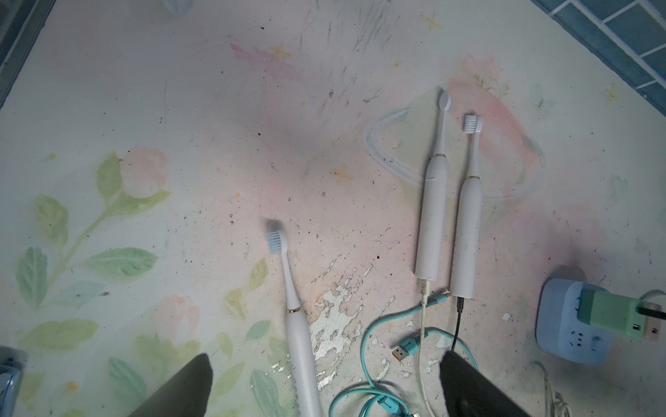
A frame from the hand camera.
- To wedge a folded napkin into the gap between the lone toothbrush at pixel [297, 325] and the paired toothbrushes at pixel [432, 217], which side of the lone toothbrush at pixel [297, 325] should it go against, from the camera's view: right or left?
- Right
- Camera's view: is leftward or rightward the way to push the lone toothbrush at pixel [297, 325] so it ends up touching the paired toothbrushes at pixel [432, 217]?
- Rightward
